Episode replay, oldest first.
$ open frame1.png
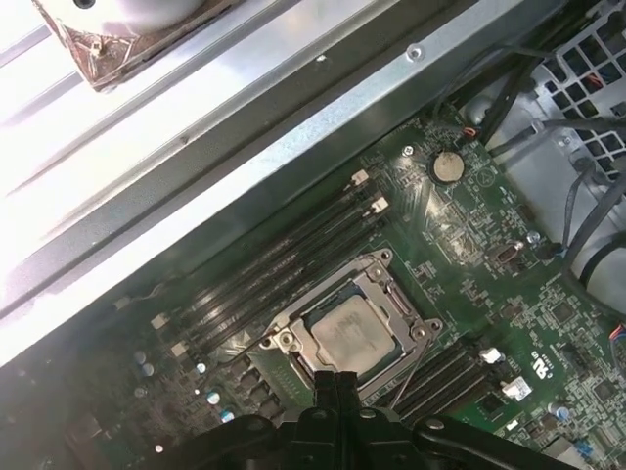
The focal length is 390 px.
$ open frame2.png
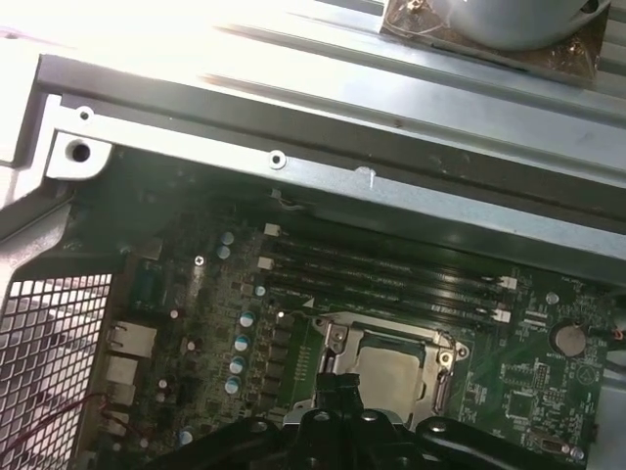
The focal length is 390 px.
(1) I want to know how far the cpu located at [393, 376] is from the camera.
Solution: About 0.237 m from the camera.
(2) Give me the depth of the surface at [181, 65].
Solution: It's about 0.274 m away.
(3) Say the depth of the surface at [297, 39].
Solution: Maybe 0.278 m.
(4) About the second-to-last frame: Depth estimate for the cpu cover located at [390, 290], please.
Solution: The depth is 0.243 m.
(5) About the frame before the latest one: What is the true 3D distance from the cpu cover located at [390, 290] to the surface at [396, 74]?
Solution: Somewhere around 0.162 m.
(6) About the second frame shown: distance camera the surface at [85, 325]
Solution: Looks like 0.188 m.
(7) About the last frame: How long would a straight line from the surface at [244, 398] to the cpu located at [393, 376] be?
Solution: Close to 0.094 m.
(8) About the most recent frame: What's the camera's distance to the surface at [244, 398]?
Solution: Somewhere near 0.241 m.
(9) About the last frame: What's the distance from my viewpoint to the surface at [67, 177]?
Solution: It's about 0.099 m away.
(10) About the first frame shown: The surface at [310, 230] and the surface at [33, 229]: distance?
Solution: Looks like 0.194 m.
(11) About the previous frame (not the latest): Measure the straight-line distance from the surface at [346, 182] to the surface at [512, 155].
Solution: 0.123 m or so.
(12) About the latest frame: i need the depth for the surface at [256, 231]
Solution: Estimated at 0.245 m.
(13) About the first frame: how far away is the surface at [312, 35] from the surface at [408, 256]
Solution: My estimate is 0.170 m.
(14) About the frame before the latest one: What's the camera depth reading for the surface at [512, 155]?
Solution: It's roughly 0.271 m from the lens.
